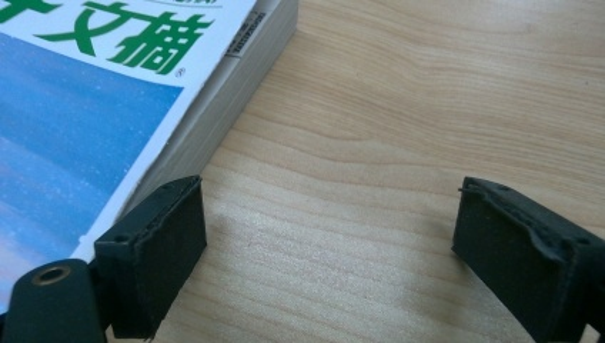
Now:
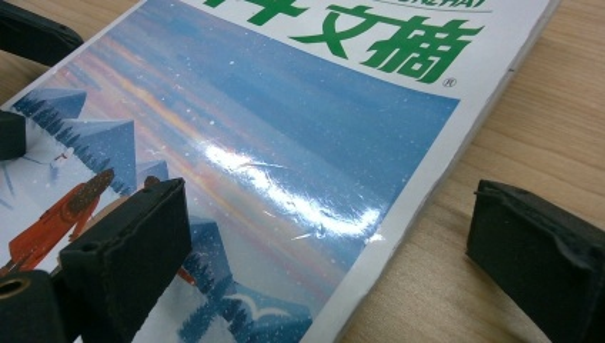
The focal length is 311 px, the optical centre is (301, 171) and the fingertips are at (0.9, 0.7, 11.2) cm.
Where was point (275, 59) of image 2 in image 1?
[15, 59]
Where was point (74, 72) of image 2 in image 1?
out of view
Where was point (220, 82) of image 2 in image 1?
out of view
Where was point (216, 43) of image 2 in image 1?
out of view
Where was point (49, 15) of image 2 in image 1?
out of view
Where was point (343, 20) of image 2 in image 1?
[97, 17]
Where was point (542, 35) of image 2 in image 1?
[297, 27]
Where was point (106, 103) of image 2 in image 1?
out of view
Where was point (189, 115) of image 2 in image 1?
out of view
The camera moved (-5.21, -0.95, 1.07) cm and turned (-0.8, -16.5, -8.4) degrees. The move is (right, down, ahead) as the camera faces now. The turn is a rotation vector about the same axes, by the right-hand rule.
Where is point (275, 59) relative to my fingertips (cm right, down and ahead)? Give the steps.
In image 1: (15, 59)
Lens distortion: small
Without the rotation = (15, 59) rotated by (0.8, 16.5, 8.4) degrees = (163, 46)
Shift in x = 163 - 275 = -112 px
Pixels from centre = 163 - 301 = -138 px
Depth = (focal length * move right - pixels from centre * move ahead) / shift = (311 * (-5.21) - (-138) * 1.07) / (-112) = (-1620.31 - (-147.66)) / (-112) = -1472.65 / (-112) = 13.1 cm
Right of the camera = (x - centre x) * depth / focal length = (275 - 301) * 13.1 / 311 = -1.1 cm
Down from the camera = (y - centre y) * depth / focal length = (59 - 171) * 13.1 / 311 = -4.7 cm
Offset = (right, down, depth) - fingertips = (-1.1, -4.7, 13.1) - (0.9, 0.7, 11.2) = (-2.0, -5.4, 1.9) cm
Between the fingers? no
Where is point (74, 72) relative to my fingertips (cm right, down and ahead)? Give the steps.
In image 1: out of view, so can't triangulate
Estimated depth: about 14.8 cm
Right of the camera = (x - centre x) * depth / focal length = (74 - 301) * 14.8 / 311 = -10.8 cm
Down from the camera = (y - centre y) * depth / focal length = (72 - 171) * 14.8 / 311 = -4.7 cm
Offset = (right, down, depth) - fingertips = (-10.8, -4.7, 14.8) - (0.9, 0.7, 11.2) = (-11.7, -5.4, 3.6) cm
Between the fingers? no
